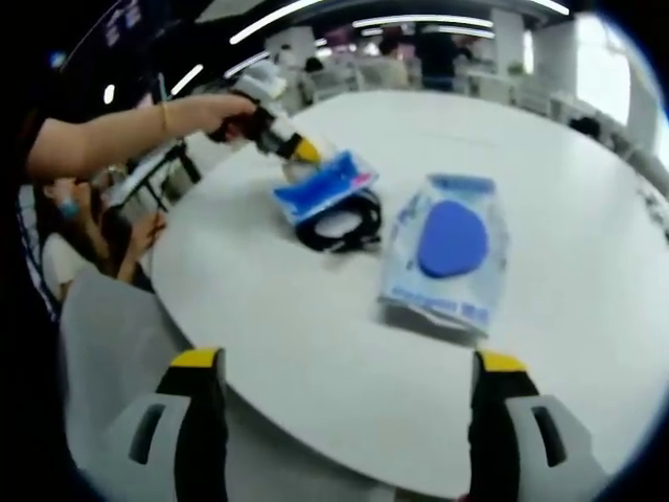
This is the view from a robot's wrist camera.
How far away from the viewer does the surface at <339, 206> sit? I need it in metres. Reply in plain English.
In camera coordinates, the surface at <339, 206> has a depth of 0.303m.
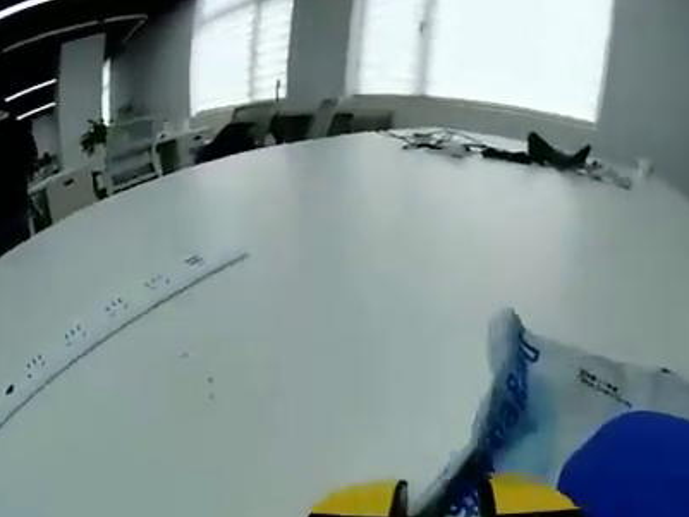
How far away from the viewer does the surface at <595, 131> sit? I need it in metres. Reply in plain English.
In camera coordinates, the surface at <595, 131> has a depth of 1.587m.
